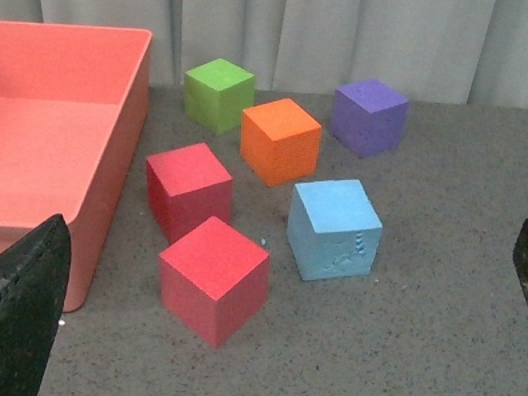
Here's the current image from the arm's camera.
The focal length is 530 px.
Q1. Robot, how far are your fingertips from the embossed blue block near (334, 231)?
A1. approx. 12.9 inches

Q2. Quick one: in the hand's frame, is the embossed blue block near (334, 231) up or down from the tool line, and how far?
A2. 8.1 inches down

